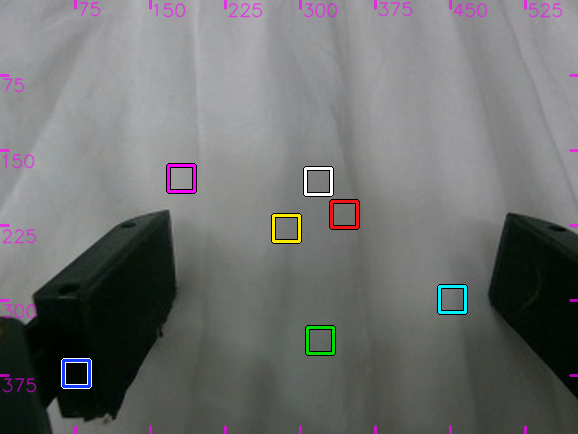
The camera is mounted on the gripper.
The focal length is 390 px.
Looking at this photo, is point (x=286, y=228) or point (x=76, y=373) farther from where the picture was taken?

point (x=286, y=228)

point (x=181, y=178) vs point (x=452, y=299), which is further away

point (x=181, y=178)

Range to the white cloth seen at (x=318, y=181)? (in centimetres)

14.6 cm

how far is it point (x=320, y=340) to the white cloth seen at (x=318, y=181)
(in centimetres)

5.6 cm

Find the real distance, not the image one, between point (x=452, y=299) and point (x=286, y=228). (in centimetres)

6.0 cm

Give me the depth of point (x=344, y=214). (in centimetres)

14.1 cm

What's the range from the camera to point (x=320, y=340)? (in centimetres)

12.7 cm

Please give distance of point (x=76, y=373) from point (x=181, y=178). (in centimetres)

9.3 cm

